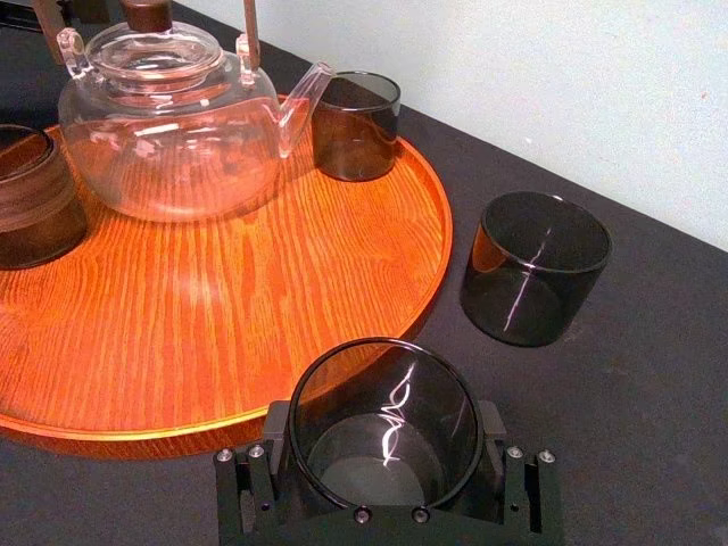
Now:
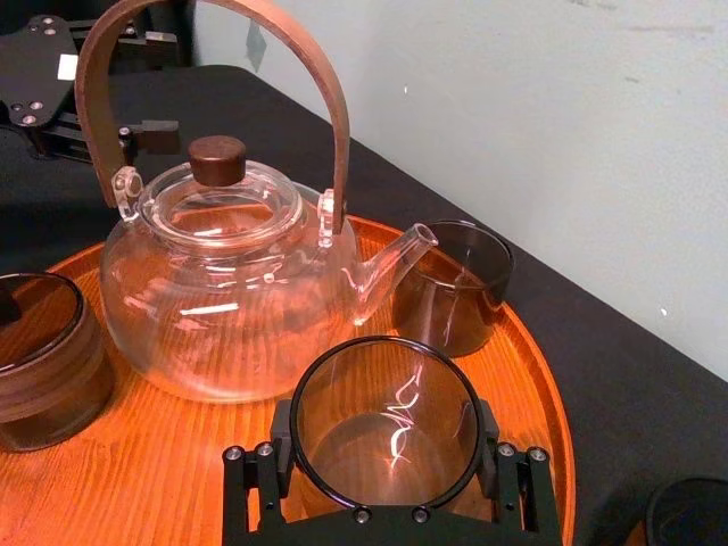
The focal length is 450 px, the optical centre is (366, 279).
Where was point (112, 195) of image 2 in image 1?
[59, 53]
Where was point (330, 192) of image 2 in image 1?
[244, 35]
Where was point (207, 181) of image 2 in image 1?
[141, 27]
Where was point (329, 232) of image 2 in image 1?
[248, 70]
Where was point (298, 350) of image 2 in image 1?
[237, 172]
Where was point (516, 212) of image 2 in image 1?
[413, 80]
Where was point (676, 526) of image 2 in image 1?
[514, 241]
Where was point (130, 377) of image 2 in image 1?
[100, 217]
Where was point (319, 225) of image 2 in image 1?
[239, 66]
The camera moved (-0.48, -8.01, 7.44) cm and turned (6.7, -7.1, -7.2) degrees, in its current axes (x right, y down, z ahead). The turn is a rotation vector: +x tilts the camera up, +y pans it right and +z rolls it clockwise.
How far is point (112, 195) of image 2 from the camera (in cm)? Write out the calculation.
Match in image 1: (59, 53)
Lens distortion: small
With the camera's turn undone = (59, 53) rotated by (-6.7, 7.1, 7.2) degrees = (171, 99)
Shift in y = 99 - 195 = -96 px
Pixels from centre = 99 - 279 = -180 px
Depth = (focal length × move down - pixels from centre × move ahead) / shift = (450 × (-8.01) - (-180) × 7.44) / (-96) = (-3604.5 - (-1339.2)) / (-96) = -2265.3 / (-96) = 23.6 cm
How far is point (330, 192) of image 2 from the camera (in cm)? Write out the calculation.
Match in image 1: (244, 35)
Lens distortion: small
With the camera's turn undone = (244, 35) rotated by (-6.7, 7.1, 7.2) degrees = (333, 95)
Shift in y = 95 - 192 = -97 px
Pixels from centre = 95 - 279 = -184 px
Depth = (focal length × move down - pixels from centre × move ahead) / shift = (450 × (-8.01) - (-184) × 7.44) / (-97) = (-3604.5 - (-1368.96)) / (-97) = -2235.54 / (-97) = 23.0 cm
